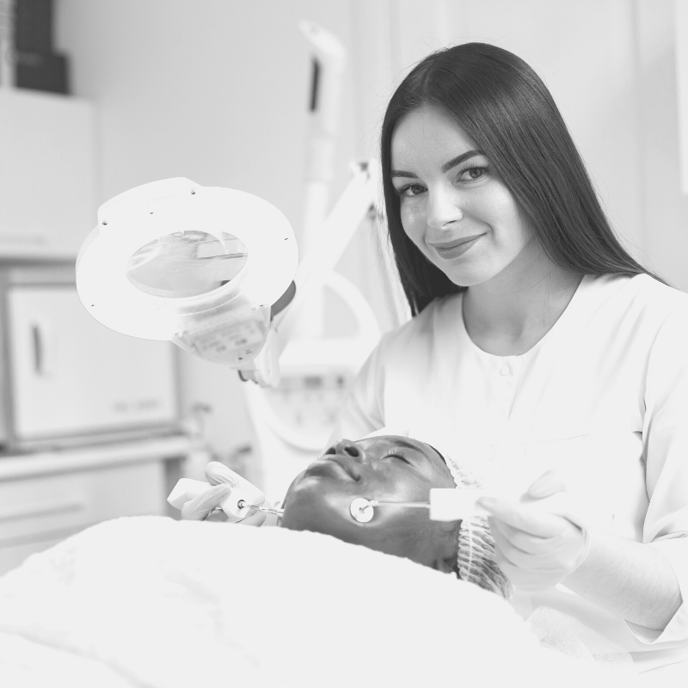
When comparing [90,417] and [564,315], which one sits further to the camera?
[90,417]

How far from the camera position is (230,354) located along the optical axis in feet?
3.86

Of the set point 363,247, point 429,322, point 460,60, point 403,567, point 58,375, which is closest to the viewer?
point 403,567

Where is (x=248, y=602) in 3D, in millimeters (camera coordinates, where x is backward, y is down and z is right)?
(-755, 226, -84)

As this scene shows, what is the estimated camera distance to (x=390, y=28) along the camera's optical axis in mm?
2260

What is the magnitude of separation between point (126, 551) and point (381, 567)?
249mm

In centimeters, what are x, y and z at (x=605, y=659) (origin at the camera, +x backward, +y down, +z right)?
(-98, 36, 30)

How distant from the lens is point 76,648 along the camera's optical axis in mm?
755

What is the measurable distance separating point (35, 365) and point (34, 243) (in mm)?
494

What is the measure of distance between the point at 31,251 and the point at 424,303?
6.30ft

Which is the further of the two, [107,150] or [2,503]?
[107,150]

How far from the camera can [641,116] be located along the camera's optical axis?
1731 millimetres

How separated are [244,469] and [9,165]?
134 cm

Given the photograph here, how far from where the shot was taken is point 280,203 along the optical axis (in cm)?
260

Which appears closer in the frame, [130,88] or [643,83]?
[643,83]

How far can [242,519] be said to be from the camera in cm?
105

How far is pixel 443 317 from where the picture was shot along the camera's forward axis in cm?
146

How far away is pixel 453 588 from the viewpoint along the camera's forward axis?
0.80 m

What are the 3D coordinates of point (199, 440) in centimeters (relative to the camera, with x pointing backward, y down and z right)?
(-293, 33, -49)

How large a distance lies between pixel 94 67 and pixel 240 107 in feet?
3.22

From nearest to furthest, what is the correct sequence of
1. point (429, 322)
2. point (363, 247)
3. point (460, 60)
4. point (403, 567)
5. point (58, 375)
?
point (403, 567) < point (460, 60) < point (429, 322) < point (363, 247) < point (58, 375)

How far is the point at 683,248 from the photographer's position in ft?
5.56

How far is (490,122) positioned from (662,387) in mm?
416
